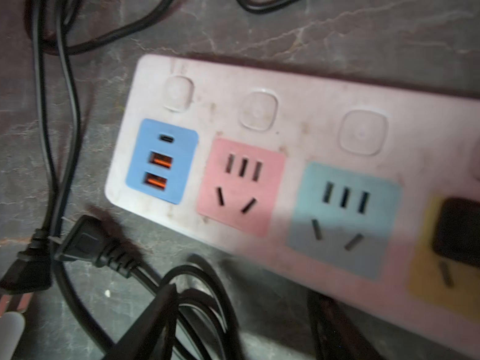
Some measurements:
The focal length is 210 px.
How much more forward travel do the fingers need to be level with the power strip located at [305, 172]? Give it in cm.

Along the tool axis, the power strip located at [305, 172] sits beyond the tool tip by 1.3 cm.

In the wrist camera image, what side-to-side and up-down translation aligns the tool tip with the power strip located at [305, 172]? Give it in cm.

Lining up the fingers on the power strip located at [305, 172] means moving them 2.4 cm right and 5.4 cm up.

Approach-axis distance from fingertips to the black plug located at [88, 244], please. Give it in cm.

The forward distance from the fingertips along the approach axis to the black plug located at [88, 244] is 3.6 cm.

Determine the left-right offset of the black plug located at [88, 244] from the fingertips. Give it in cm.

The lateral shift required before the jaws line up with the black plug located at [88, 244] is 9.8 cm left.

